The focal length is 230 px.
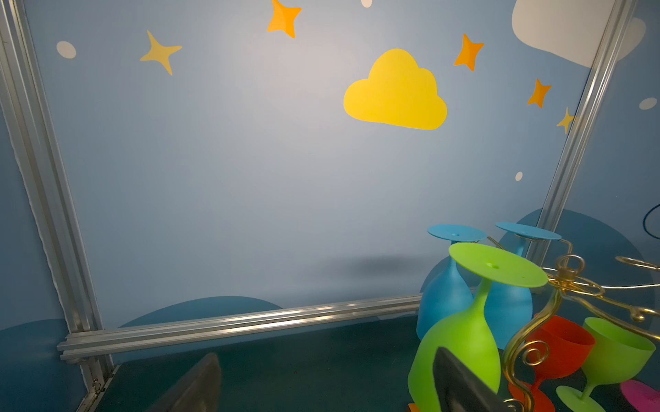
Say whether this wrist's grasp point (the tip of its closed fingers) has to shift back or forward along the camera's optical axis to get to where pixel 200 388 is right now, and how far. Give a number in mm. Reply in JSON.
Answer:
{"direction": "back", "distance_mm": 21}

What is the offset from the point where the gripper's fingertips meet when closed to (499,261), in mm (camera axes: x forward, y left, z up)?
(104, -150, 20)

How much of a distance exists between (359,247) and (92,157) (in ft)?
1.662

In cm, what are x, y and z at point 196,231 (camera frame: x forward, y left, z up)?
(43.6, 24.4, -1.3)

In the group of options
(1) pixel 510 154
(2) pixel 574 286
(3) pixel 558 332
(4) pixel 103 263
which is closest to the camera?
(2) pixel 574 286

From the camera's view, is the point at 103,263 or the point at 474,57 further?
the point at 474,57

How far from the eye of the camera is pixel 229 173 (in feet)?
1.386

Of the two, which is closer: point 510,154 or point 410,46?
point 410,46

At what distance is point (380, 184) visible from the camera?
52.3cm

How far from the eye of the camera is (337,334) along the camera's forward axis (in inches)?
22.20

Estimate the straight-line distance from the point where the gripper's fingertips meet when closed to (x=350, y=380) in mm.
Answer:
441

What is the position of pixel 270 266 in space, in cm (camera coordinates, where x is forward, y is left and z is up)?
(50.5, 12.2, -8.8)

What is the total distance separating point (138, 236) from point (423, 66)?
2.025 feet

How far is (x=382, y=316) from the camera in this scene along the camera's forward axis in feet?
2.080

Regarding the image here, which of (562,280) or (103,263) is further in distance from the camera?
(103,263)

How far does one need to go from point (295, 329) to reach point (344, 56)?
1.816 feet

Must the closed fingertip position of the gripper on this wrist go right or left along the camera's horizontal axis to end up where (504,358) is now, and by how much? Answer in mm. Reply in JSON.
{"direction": "right", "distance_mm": 202}

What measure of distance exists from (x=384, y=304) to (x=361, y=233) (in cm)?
18.3

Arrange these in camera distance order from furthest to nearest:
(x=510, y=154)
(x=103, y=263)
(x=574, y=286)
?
(x=510, y=154) > (x=103, y=263) > (x=574, y=286)

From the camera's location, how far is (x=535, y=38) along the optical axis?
511 millimetres

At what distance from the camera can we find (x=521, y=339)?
257 mm

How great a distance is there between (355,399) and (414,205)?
40.6 cm

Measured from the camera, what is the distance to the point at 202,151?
15.72 inches

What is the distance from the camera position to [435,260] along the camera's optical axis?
0.646 meters

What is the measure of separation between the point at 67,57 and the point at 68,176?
15.5cm

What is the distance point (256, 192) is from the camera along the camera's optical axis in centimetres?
44.8

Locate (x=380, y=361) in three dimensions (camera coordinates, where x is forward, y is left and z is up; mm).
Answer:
(507, -119, -282)
